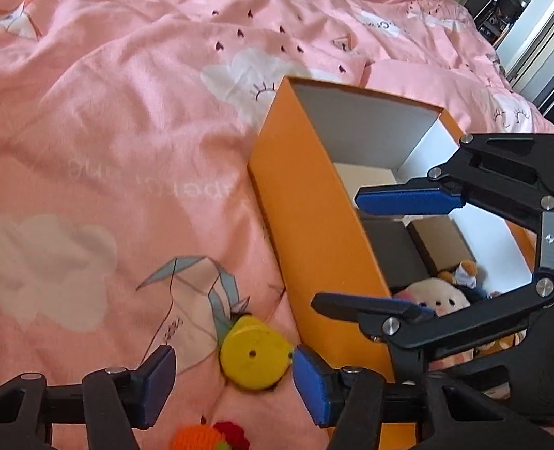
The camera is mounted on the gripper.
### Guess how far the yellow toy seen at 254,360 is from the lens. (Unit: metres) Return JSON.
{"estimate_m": 0.27}

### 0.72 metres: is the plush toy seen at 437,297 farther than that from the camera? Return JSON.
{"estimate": false}

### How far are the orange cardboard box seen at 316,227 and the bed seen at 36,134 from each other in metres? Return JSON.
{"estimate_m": 0.25}

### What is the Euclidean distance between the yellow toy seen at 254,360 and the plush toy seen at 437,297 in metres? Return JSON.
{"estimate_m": 0.16}

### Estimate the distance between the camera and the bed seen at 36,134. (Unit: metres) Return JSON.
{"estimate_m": 0.28}

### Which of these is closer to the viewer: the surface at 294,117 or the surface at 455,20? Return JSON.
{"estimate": "surface at 294,117"}

